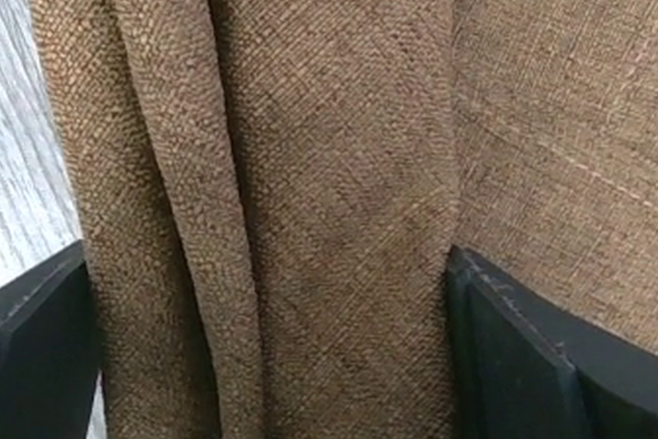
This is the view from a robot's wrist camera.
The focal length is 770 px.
Taken left-right from the claw, the tan-brown cloth napkin near (584, 38) is located 6.6 cm right.
Ignoring sideways offset, the tan-brown cloth napkin near (584, 38) is ahead of the fingertips along the gripper's axis by 4.4 cm.
